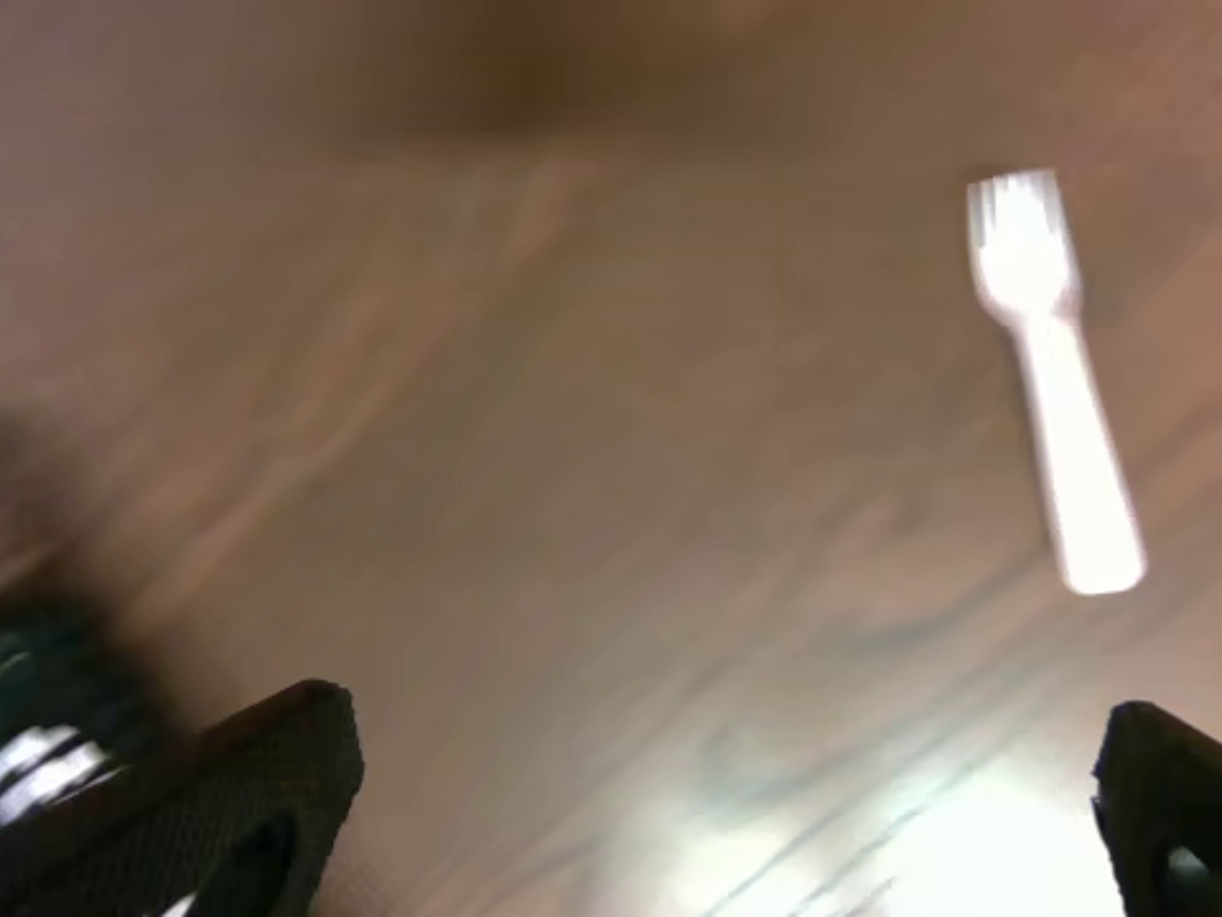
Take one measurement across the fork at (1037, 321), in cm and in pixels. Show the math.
Physical size: about 16.1 cm
Opposite edges: (1003, 175), (1101, 592)
Size in the image = sqrt((1101 - 1003)^2 + (592 - 175)^2) = 428 px
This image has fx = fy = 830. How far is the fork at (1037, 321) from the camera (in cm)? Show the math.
Depth = focal length * physical size / size in the image = 830 * 16.1 / 428 = 31.2 cm
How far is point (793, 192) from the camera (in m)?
0.309
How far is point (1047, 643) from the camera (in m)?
0.313
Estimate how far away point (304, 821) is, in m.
0.087
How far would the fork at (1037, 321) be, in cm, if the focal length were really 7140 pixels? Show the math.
Depth = focal length * physical size / size in the image = 7140 * 16.1 / 428 = 268.6 cm
